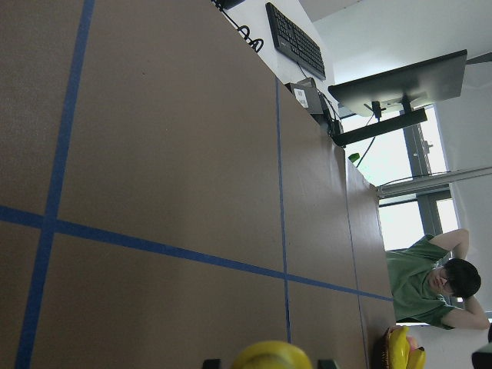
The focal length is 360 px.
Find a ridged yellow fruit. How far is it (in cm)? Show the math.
Pixel: (398, 349)
Edges: (388, 347), (409, 347)
Size in the image = 409 − 388 = 21 px
True size ≈ 5.3 cm
Depth = focal length × true size / size in the image = 360 × 5.3 / 21 = 90.9 cm
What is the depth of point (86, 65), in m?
0.327
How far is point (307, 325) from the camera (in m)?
0.611
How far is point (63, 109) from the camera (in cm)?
29.8
